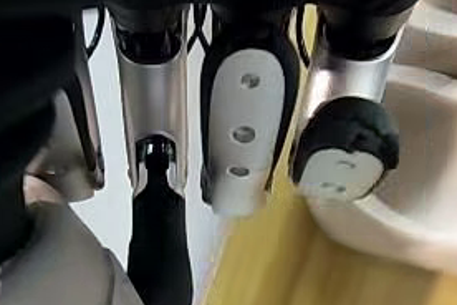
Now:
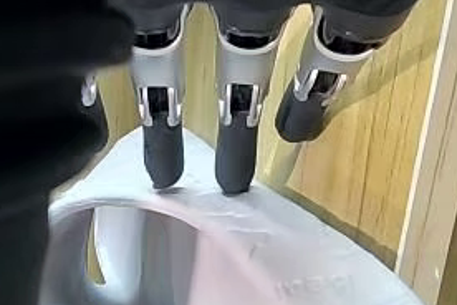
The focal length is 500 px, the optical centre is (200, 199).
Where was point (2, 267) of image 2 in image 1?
on the gripper
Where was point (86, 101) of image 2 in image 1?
on the gripper
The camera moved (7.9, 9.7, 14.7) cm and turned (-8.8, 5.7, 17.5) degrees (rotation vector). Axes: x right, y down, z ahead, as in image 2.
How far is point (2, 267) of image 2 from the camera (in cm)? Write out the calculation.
Same point in image 1: it moves with the camera, so can't triangulate
Depth by eye ~ 5.5 cm
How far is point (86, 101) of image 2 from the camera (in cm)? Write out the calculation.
Same point in image 1: it moves with the camera, so can't triangulate
Depth by eye ~ 6.3 cm
